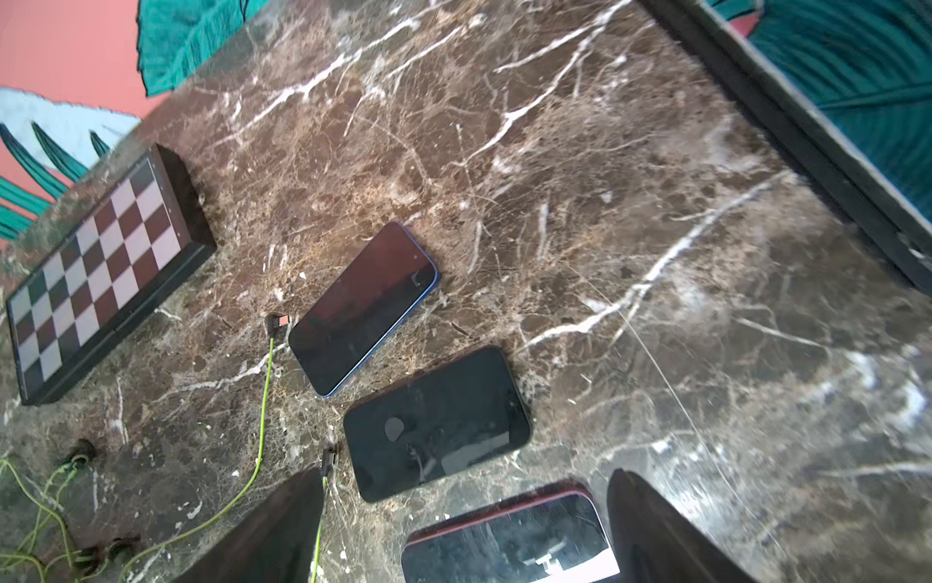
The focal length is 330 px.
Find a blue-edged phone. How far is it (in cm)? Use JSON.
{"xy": [390, 276], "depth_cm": 27.7}
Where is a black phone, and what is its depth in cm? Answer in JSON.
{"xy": [451, 420], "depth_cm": 24.2}
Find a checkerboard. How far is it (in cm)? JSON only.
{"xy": [75, 302], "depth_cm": 36.2}
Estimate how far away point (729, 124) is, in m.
0.230
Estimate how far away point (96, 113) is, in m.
0.437
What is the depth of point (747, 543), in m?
0.192
